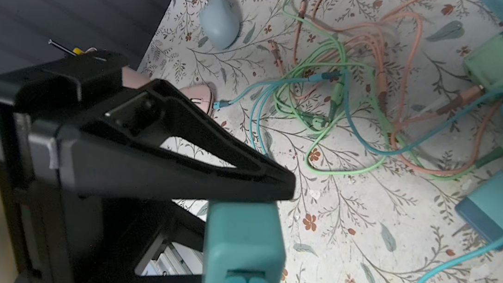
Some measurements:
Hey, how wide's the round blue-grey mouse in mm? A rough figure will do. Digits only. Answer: 61
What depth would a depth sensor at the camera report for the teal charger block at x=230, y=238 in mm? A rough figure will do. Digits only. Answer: 92
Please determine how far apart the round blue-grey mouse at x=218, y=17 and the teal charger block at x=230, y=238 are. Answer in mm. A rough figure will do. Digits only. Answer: 473
